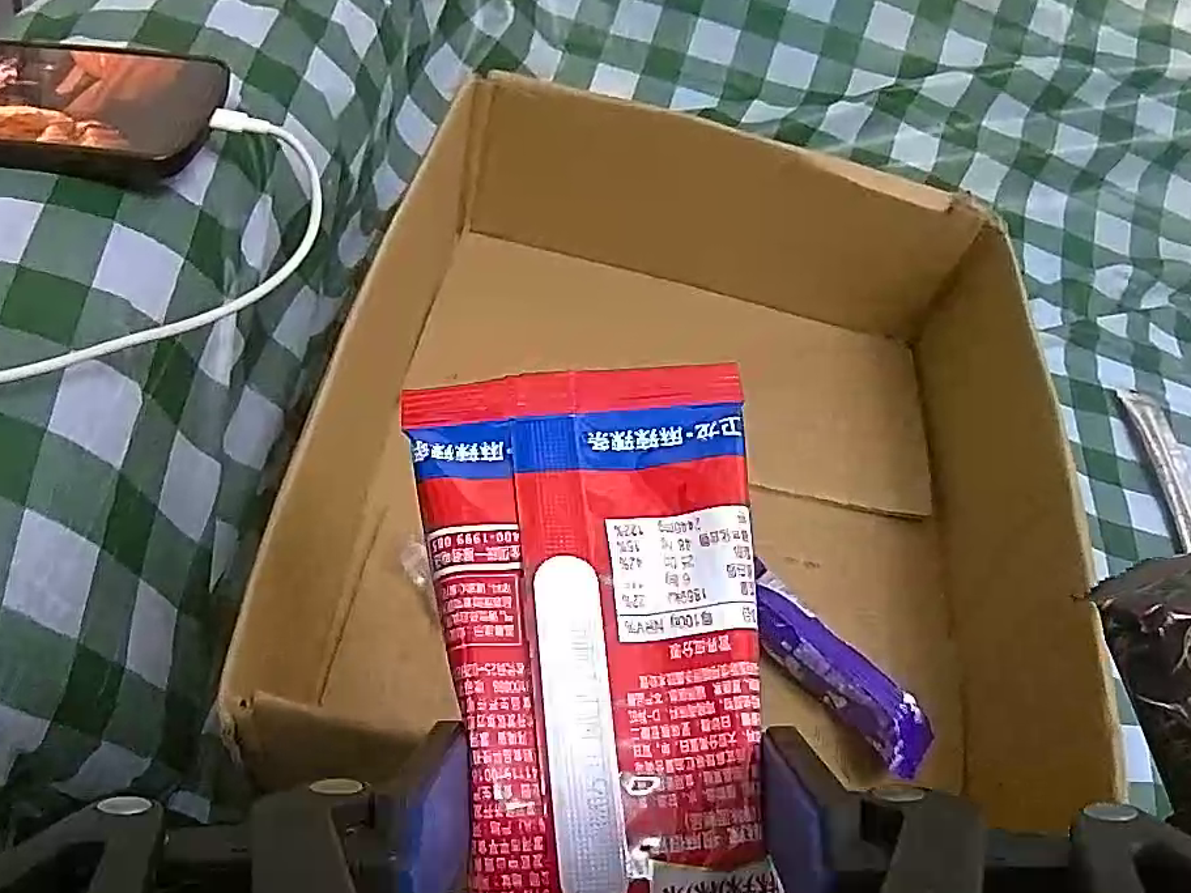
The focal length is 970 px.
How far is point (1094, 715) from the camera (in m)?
0.29
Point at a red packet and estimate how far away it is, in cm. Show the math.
Location: (587, 506)
Opposite edges: (465, 723), (759, 692)
Size in the image = √((759 − 465)² + (723 − 692)²) = 296 px
Actual size ≈ 4.6 cm
Distance from the camera = focal length × actual size ÷ size in the image = 970 × 4.6 ÷ 296 = 15.1 cm
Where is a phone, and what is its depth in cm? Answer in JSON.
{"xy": [123, 117], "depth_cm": 30.5}
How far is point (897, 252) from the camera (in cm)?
48.1
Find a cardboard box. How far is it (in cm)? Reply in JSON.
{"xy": [566, 229], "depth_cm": 50.0}
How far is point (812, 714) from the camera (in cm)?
37.8
